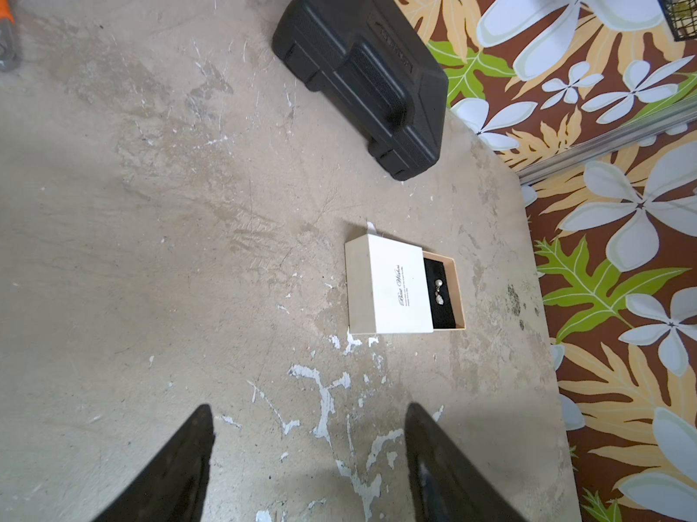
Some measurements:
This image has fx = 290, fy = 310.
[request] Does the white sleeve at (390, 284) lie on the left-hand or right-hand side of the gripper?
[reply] Right, judging by the image.
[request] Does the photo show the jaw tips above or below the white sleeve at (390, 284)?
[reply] The jaw tips appear below the white sleeve at (390, 284) in the photo.
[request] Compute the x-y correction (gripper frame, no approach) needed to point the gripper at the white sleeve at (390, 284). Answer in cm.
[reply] Go 7.7 cm to the right and 6.8 cm down.
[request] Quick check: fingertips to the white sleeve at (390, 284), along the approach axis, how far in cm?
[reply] Approximately 18.9 cm.
